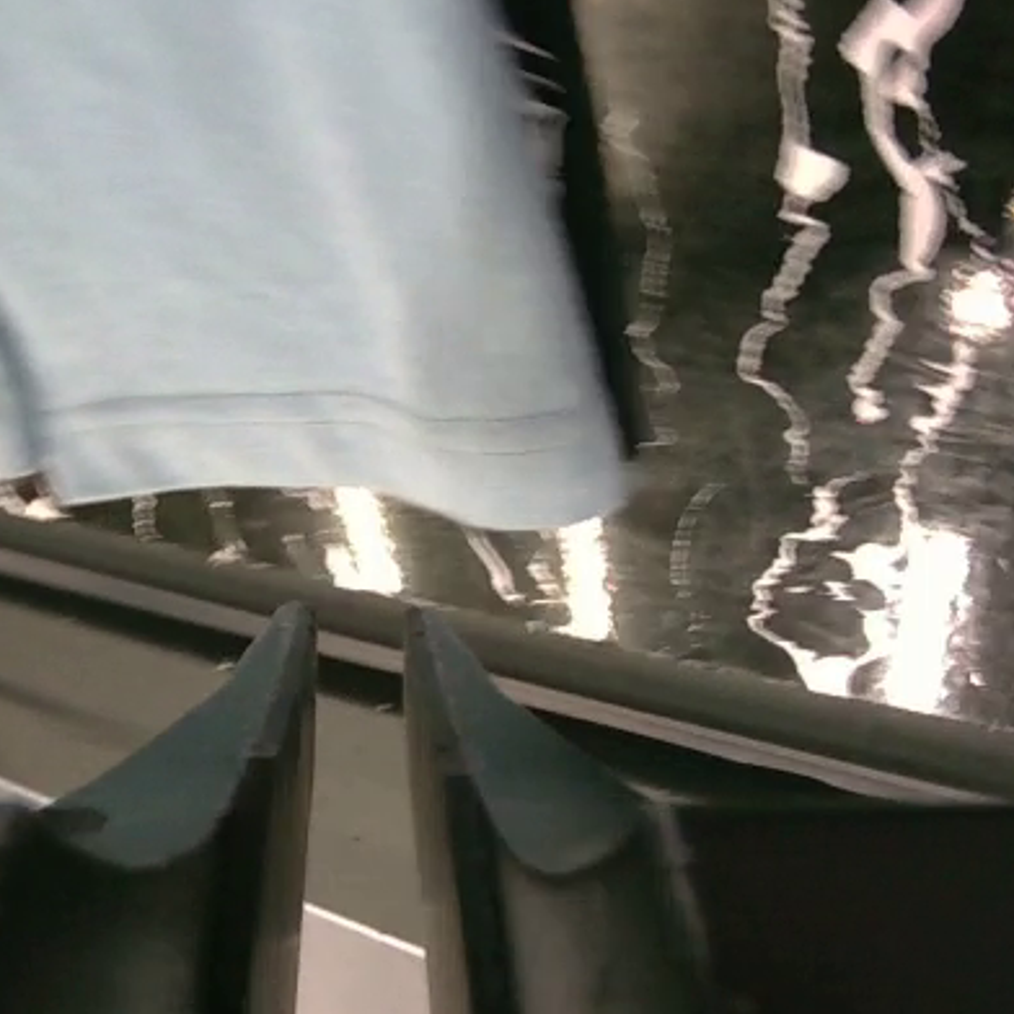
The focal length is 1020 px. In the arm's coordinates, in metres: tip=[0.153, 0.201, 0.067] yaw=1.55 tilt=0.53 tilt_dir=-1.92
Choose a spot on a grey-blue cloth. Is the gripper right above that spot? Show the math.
Grey-blue cloth: at (128, 182)
Where the gripper would land: (510, 426)
Gap right in the image: about -0.079 m
Gap up in the image: about 0.033 m
Image right, in the arm's axes = (cos(yaw), sin(yaw)) = (cos(1.55), sin(1.55)) = (0.021, 1.000)
Image up, in the arm's axes = (-sin(yaw), cos(yaw)) = (-1.000, 0.021)
Move = gap right * image right + gap up * image up = -0.079 * (0.021, 1.000) + 0.033 * (-1.000, 0.021) = (-0.035, -0.078) m
Target = tip + move = (0.153, 0.201) + (-0.035, -0.078) = (0.118, 0.123) m
Distance to move = sqrt((-0.035)^2 + (-0.078)^2) = 0.085 m
Lined up (within 0.02 m)? 0.085 >= 0.02, so no
